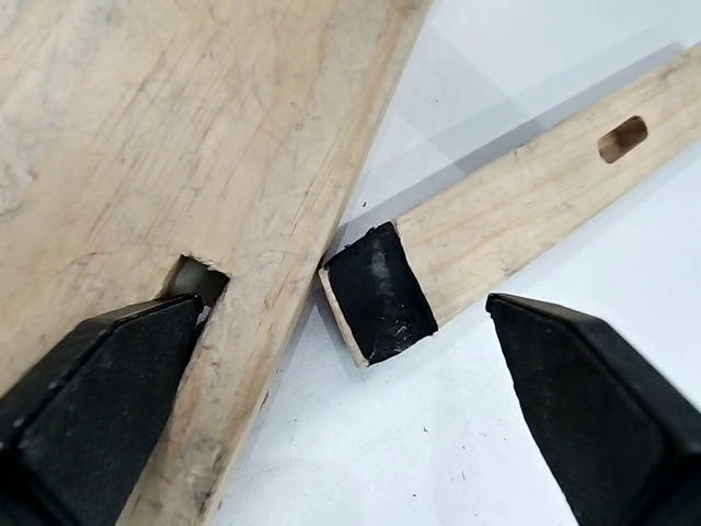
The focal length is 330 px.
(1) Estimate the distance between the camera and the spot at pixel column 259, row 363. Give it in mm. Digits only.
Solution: 87
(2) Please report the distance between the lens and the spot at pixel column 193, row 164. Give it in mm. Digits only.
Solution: 93
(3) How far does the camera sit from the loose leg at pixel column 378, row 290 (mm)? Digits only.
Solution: 100
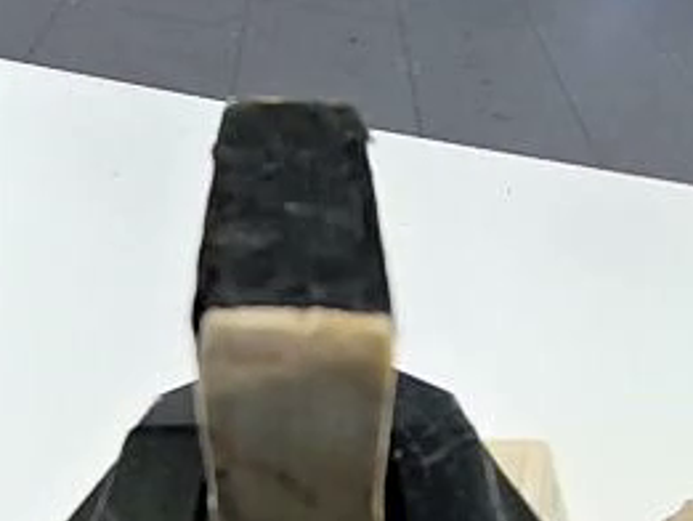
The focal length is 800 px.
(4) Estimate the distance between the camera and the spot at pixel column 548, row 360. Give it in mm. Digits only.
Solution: 324
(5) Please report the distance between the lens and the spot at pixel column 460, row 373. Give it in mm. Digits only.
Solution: 307
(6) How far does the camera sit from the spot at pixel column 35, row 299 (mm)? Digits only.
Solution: 290
